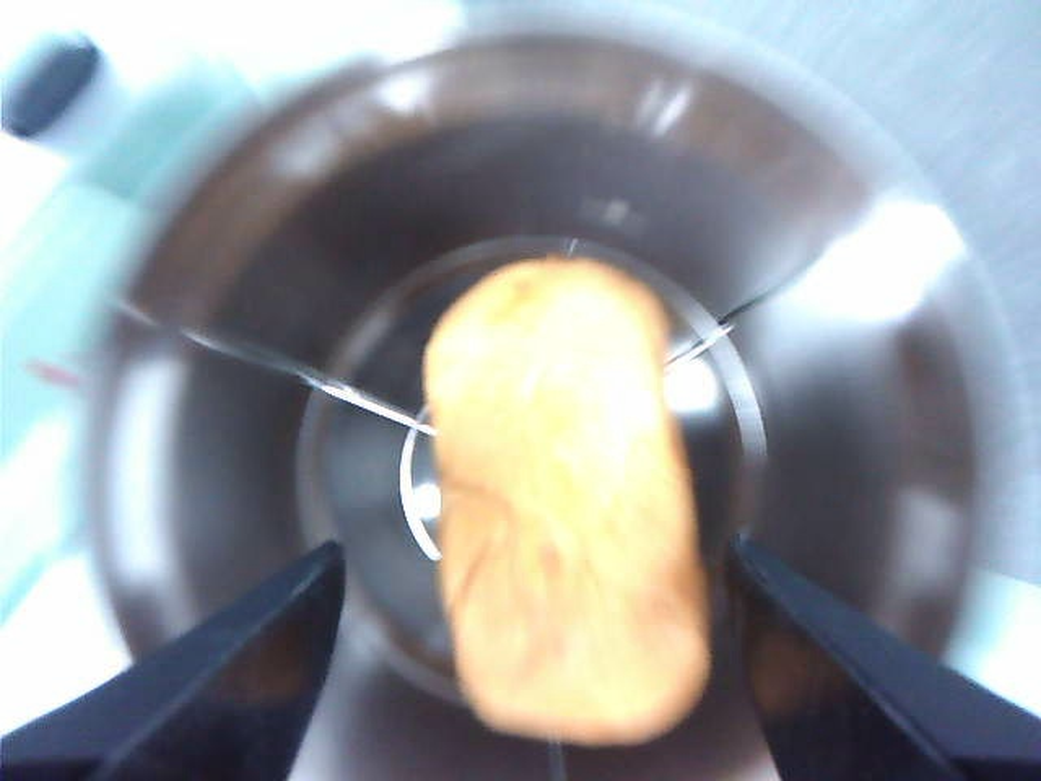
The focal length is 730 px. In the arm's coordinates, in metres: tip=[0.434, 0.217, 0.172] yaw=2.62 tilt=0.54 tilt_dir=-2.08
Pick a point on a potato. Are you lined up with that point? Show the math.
Potato: pixel (561, 488)
Going straight down, the gripper lands at: (539, 563)
Gap right in the picture ≈ 0.003 m
Gap up in the picture ≈ 0.012 m
Picture right, in the arm's axes = (cos(yaw), sin(yaw)) = (cos(2.62), sin(2.62)) = (-0.867, 0.498)
Picture up, in the arm's axes = (-sin(yaw), cos(yaw)) = (-0.498, -0.867)
Move = gap right * picture right + gap up * picture up = 0.003 * (-0.867, 0.498) + 0.012 * (-0.498, -0.867) = (-0.009, -0.009) m
Goal = tip + move = (0.434, 0.217) + (-0.009, -0.009) = (0.425, 0.208) m
Distance to move = sqrt((-0.009)^2 + (-0.009)^2) = 0.013 m
Lined up (within 0.02 m)? 0.013 < 0.02, so yes
